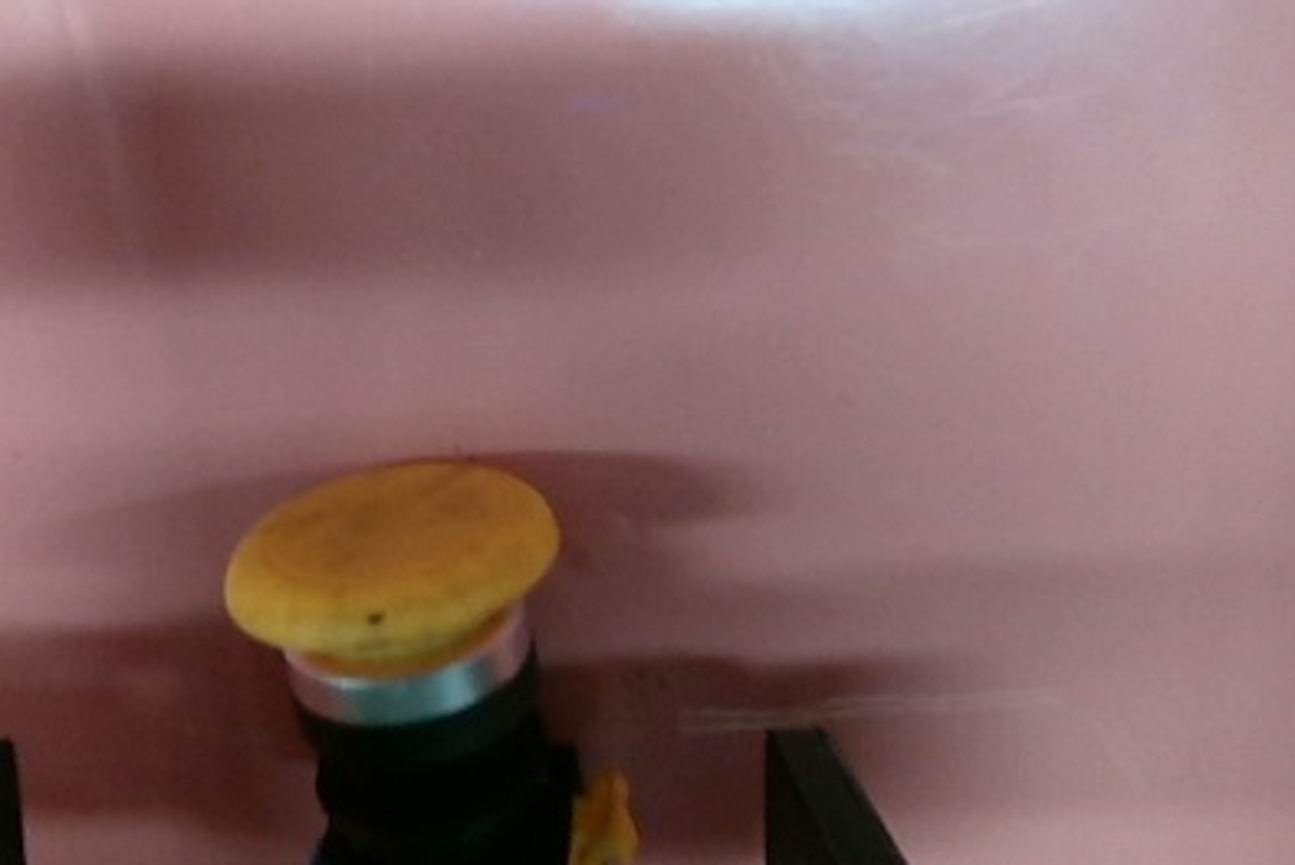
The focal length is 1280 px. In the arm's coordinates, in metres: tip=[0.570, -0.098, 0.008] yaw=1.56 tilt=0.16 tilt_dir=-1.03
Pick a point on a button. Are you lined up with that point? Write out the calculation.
Button: pixel (425, 784)
Going straight down, the gripper lands at: (397, 777)
Gap right in the image ~ 0.006 m
Gap up in the image ~ 0.008 m
Image right, in the arm's axes = (cos(yaw), sin(yaw)) = (cos(1.56), sin(1.56)) = (0.011, 1.000)
Image up, in the arm's axes = (-sin(yaw), cos(yaw)) = (-1.000, 0.011)
Move = gap right * image right + gap up * image up = 0.006 * (0.011, 1.000) + 0.008 * (-1.000, 0.011) = (-0.008, 0.006) m
New position = tip + move = (0.570, -0.098) + (-0.008, 0.006) = (0.562, -0.092) m
Distance to move = sqrt((-0.008)**2 + 0.006**2) = 0.010 m
Lined up (within 0.02 m)? 0.010 < 0.02, so yes
